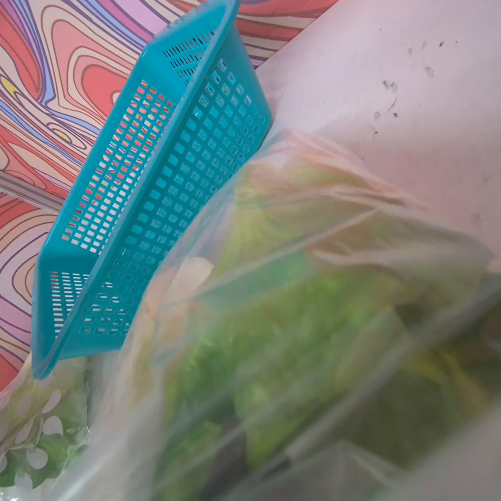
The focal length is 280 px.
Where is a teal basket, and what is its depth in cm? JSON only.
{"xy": [188, 124], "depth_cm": 23.9}
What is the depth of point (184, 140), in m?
0.243
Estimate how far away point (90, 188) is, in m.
0.422
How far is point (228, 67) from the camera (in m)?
0.245
